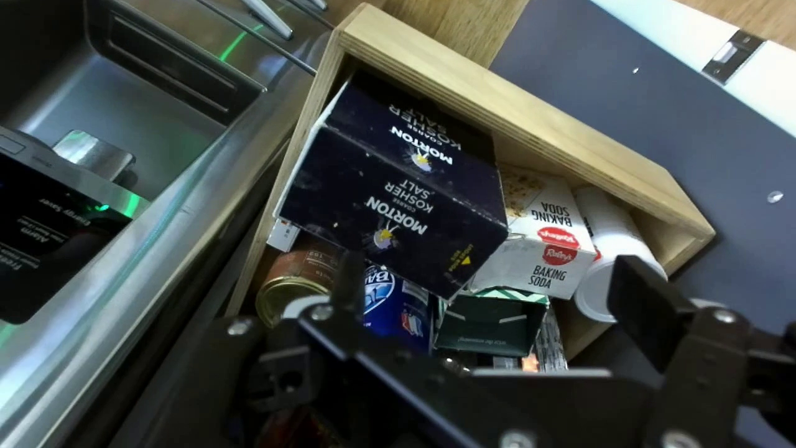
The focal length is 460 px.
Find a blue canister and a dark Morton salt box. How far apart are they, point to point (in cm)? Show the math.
Blue canister: at (396, 318), depth ≈ 35.6 cm
Dark Morton salt box: at (393, 193), depth ≈ 27.0 cm
Gap in the image plane ≈ 9.1 cm
Depth gap = 35.6 − 27.0 = 8.6 cm
Straight-line distance = √(gap in the image plane² + depth gap²) = √(9.1² + 8.6²) = 12.5 cm
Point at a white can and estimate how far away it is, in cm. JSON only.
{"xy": [614, 234], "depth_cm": 37.1}
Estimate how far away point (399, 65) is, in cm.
30.8
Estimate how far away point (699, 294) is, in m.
0.363
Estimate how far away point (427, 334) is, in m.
0.368
